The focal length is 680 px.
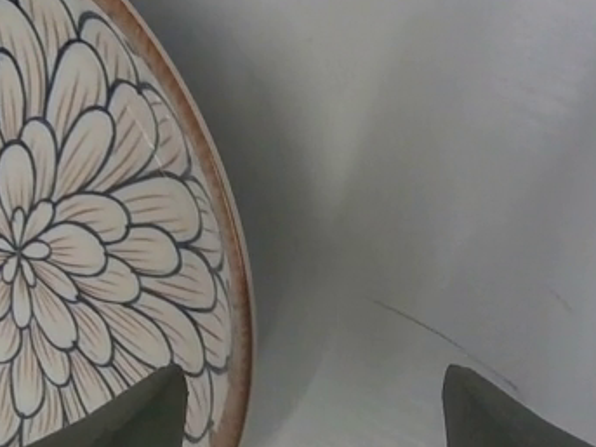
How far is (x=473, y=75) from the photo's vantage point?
6.70 inches

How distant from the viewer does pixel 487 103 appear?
0.170m

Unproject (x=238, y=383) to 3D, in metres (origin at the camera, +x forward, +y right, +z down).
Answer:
(0.162, -0.014, 0.039)

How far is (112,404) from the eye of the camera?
113 mm

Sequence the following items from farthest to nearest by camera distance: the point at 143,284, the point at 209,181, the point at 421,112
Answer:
the point at 143,284 > the point at 421,112 > the point at 209,181

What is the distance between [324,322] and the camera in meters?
0.200

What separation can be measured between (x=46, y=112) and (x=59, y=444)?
0.132 meters

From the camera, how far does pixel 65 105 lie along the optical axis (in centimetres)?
19.9

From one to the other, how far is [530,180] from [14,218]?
0.508 ft

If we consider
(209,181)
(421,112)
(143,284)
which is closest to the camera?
(209,181)

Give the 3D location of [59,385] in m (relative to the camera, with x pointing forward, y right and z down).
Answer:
(0.225, -0.080, 0.054)

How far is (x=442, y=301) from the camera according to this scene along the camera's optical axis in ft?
0.600

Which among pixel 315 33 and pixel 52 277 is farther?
pixel 52 277

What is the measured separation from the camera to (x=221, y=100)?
200 mm

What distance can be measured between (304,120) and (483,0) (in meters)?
0.055

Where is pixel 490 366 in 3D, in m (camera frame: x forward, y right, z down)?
(0.180, 0.053, 0.039)

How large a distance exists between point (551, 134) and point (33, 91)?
0.143 meters

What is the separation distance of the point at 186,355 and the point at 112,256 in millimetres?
38

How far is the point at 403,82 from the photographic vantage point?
0.178 metres

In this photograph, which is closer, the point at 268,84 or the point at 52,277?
the point at 268,84

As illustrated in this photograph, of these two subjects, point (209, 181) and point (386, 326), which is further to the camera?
point (386, 326)

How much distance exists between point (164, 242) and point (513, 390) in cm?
10.5

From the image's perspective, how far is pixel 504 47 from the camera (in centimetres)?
16.6
